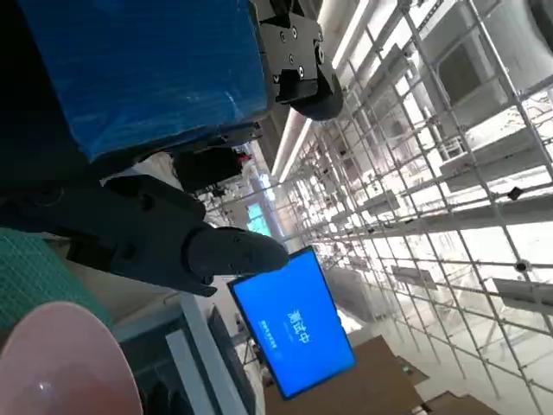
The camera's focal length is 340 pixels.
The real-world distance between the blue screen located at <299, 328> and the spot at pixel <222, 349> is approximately 25.6cm.
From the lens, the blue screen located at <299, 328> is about 111.8cm away.
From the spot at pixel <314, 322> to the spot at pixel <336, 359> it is 16.1cm.
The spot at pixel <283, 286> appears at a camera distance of 109.0cm.
